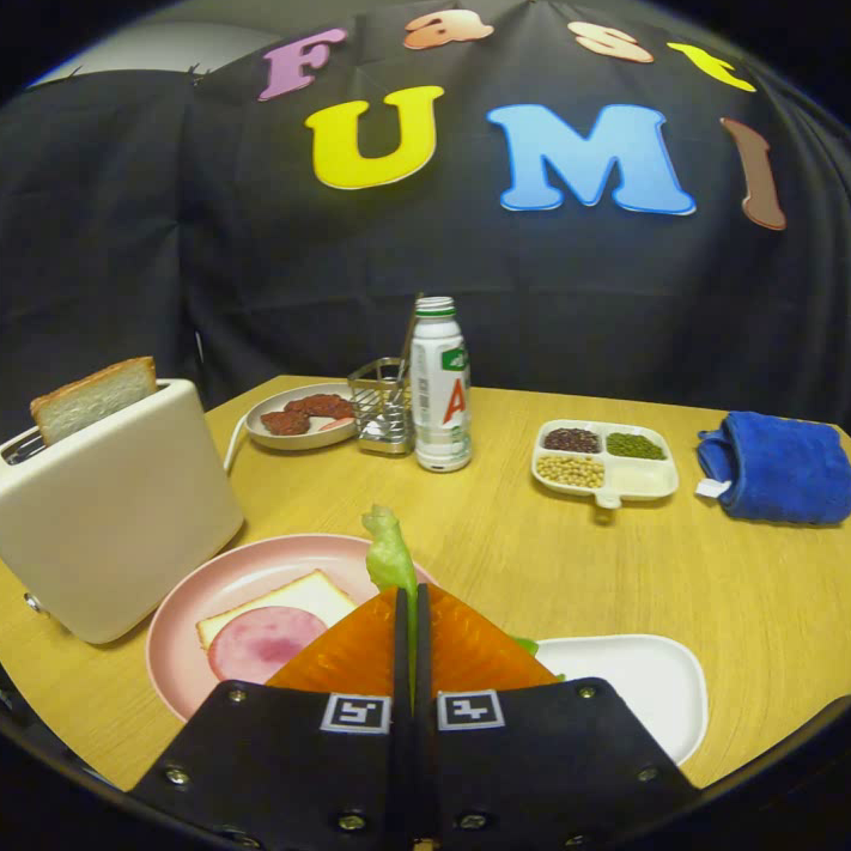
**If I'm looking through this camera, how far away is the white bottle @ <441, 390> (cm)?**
38.1 centimetres

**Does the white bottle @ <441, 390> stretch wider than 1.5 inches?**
yes

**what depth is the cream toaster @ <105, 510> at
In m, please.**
0.192 metres

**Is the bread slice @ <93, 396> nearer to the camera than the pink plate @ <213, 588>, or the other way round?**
the bread slice

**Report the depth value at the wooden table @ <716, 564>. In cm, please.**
23.1 centimetres

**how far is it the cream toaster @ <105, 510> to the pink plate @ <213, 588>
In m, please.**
0.111 metres

